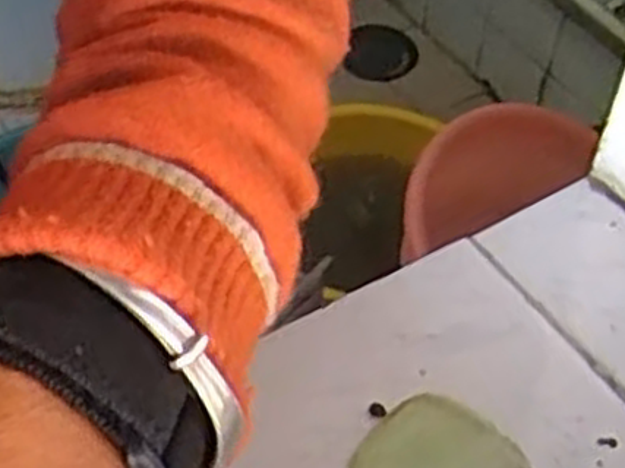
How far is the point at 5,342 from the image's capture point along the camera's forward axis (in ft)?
0.592

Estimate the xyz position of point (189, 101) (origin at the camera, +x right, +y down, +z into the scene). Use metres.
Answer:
(-0.027, -0.029, 0.226)

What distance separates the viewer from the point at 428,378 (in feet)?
1.054

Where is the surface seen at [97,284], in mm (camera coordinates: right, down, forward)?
(-40, 9, 195)

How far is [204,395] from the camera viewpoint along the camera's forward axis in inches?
7.88

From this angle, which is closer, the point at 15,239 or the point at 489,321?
the point at 15,239

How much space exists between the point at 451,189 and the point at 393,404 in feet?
3.111

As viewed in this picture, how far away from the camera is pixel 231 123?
0.231 meters

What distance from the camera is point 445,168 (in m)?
1.270

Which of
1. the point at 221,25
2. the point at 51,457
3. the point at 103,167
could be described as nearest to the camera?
the point at 51,457

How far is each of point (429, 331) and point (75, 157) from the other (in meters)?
0.149

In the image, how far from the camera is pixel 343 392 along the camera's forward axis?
317 millimetres

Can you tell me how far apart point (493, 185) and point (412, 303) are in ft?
2.915

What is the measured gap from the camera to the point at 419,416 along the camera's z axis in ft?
1.010

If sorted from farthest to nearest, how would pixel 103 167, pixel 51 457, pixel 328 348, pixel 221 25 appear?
pixel 328 348 > pixel 221 25 > pixel 103 167 > pixel 51 457

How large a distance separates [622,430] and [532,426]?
26 millimetres

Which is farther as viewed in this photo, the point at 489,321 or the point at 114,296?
the point at 489,321

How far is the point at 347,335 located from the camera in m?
0.330

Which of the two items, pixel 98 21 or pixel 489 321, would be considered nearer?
pixel 98 21

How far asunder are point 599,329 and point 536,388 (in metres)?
0.032

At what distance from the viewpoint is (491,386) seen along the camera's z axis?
0.320 meters

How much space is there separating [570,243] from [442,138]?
937 mm

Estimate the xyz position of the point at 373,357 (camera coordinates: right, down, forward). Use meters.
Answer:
(0.019, 0.038, 0.326)
